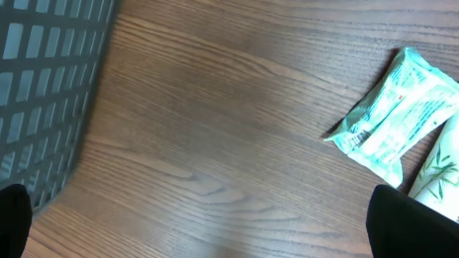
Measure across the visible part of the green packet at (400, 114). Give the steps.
Real span ≈ 11.6 cm
Edge pixels: (360, 163), (438, 70)
Span in pixels = sqrt((438 - 360)^2 + (163 - 70)^2) = 121 px
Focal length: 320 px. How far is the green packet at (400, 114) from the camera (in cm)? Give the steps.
Depth = focal length * real span / span in pixels = 320 * 11.6 / 121 = 30.7 cm
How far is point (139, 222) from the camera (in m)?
0.429
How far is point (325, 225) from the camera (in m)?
0.370
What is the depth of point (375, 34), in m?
0.338
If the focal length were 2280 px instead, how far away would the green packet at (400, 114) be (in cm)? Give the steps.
Depth = focal length * real span / span in pixels = 2280 * 11.6 / 121 = 218.6 cm
